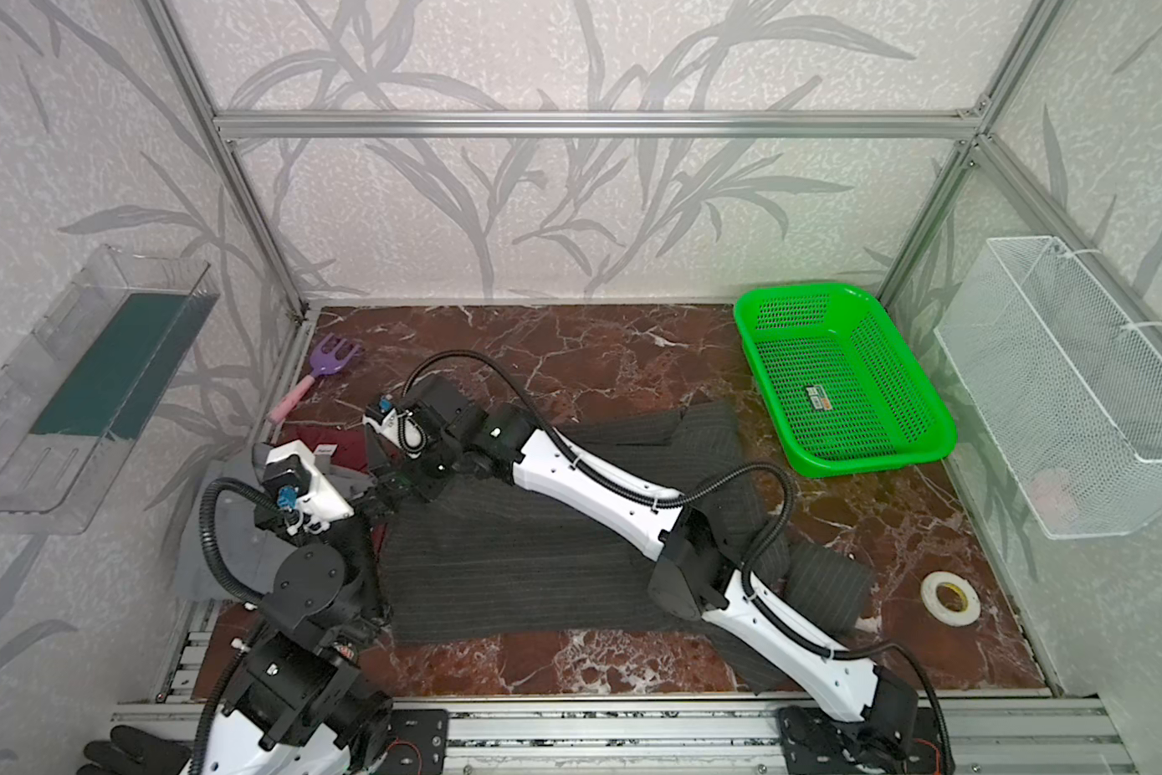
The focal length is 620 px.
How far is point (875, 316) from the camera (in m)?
1.121
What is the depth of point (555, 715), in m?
0.789
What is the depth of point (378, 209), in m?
1.124
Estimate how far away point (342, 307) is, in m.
1.254
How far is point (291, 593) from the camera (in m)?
0.493
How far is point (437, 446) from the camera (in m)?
0.773
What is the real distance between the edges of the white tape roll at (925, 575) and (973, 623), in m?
0.080
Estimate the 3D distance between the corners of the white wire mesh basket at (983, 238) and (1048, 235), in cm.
9.6
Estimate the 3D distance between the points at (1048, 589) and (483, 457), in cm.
83.0
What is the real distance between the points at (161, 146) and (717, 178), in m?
0.870
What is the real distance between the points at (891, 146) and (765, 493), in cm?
61.6
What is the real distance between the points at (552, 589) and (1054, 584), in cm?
70.8
